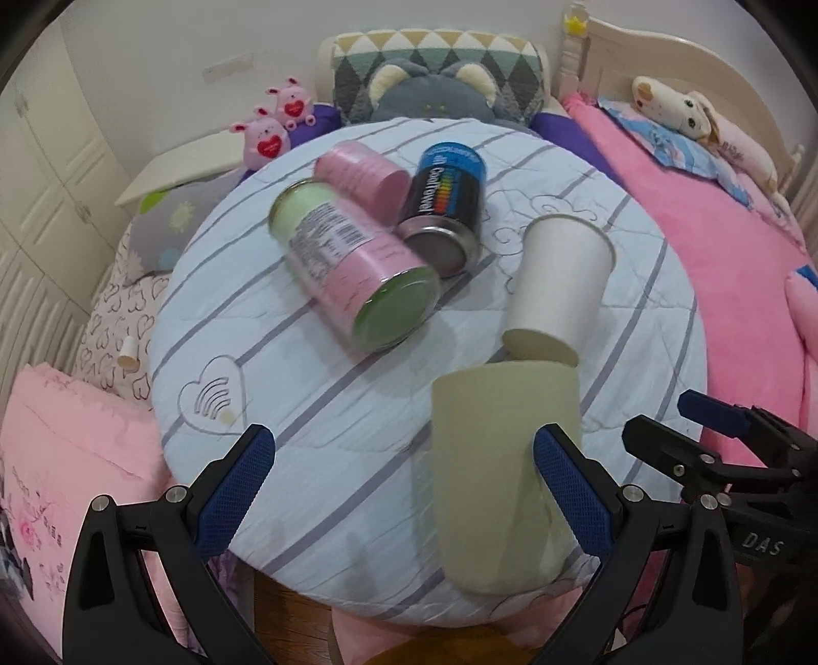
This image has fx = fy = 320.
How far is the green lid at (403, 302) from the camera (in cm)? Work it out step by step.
Real size ≈ 6.2 cm
Edge pixels: (358, 346), (435, 272)
Size in the image = √((435 - 358)² + (346 - 272)²) = 107 px
Depth = focal length · real size / size in the image = 320 · 6.2 / 107 = 18.5 cm
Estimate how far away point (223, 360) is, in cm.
21.1
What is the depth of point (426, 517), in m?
0.159
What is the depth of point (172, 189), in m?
0.863
